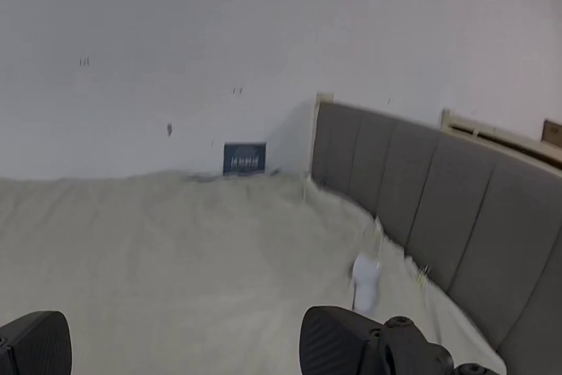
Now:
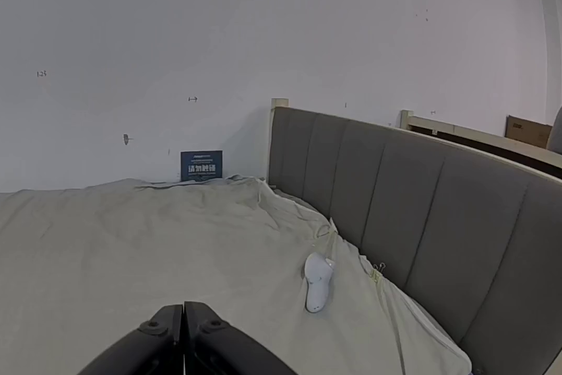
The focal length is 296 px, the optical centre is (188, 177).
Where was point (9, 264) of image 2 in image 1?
[54, 254]
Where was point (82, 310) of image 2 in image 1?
[131, 304]
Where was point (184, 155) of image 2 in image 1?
[227, 147]
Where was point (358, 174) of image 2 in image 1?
[407, 175]
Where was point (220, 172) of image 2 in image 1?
[263, 165]
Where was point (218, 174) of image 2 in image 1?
[261, 167]
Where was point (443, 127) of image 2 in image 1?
[484, 128]
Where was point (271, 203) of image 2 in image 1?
[316, 200]
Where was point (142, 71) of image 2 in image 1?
[186, 62]
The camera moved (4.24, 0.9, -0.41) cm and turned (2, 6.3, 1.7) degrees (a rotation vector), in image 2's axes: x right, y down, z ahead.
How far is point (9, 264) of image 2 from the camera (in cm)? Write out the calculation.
Same point in image 1: (54, 254)
Lens distortion: too large to triangulate
Depth ≈ 58.8 cm
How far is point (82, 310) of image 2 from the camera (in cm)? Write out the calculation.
Same point in image 1: (131, 304)
Lens distortion: too large to triangulate
Depth ≈ 47.7 cm
